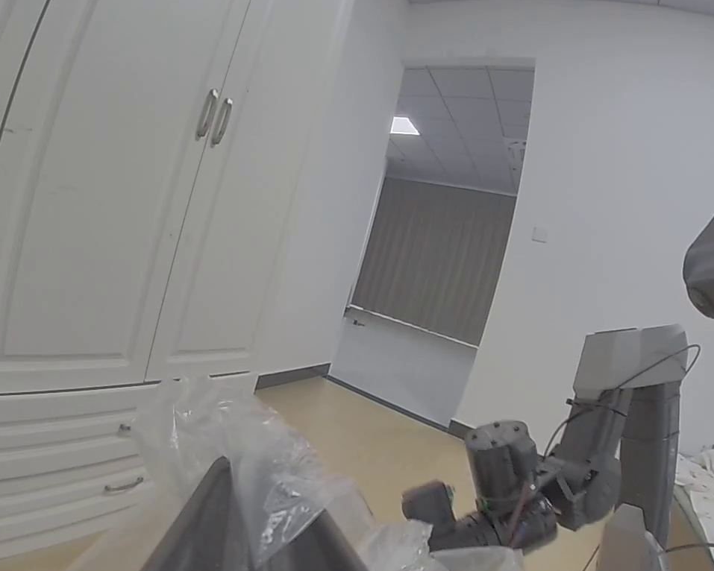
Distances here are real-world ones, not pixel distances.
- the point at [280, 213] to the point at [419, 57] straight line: 2.32 m.
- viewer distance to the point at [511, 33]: 2.34 m.
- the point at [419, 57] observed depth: 2.66 m.
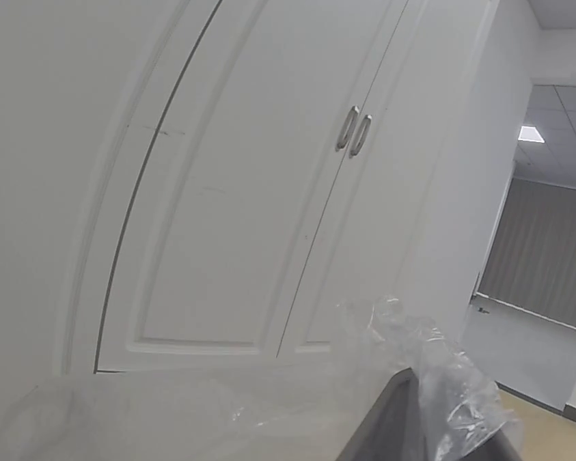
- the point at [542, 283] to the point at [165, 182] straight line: 5.24 m.
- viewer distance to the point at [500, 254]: 5.35 m.
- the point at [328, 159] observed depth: 0.80 m.
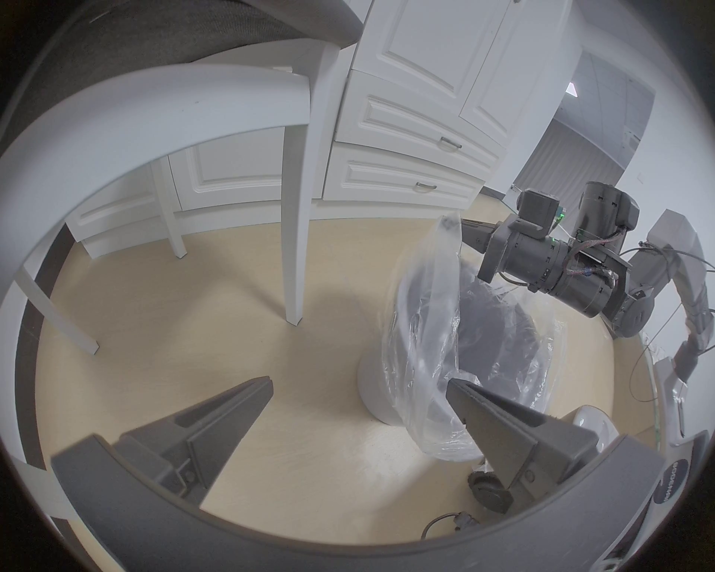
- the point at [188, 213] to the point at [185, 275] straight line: 0.18 m.
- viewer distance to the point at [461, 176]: 0.68 m.
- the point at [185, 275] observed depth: 0.37 m.
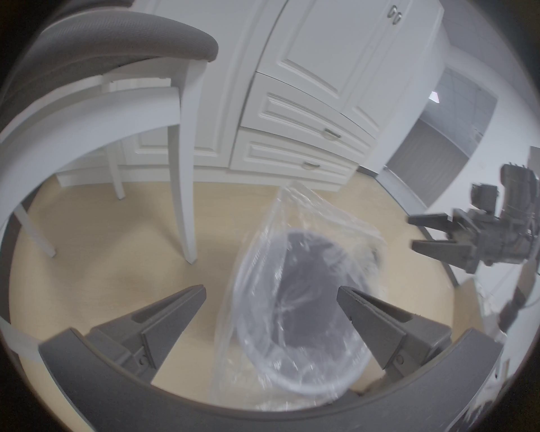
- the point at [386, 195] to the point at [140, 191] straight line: 2.50 m.
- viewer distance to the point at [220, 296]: 0.33 m.
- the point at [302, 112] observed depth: 0.46 m.
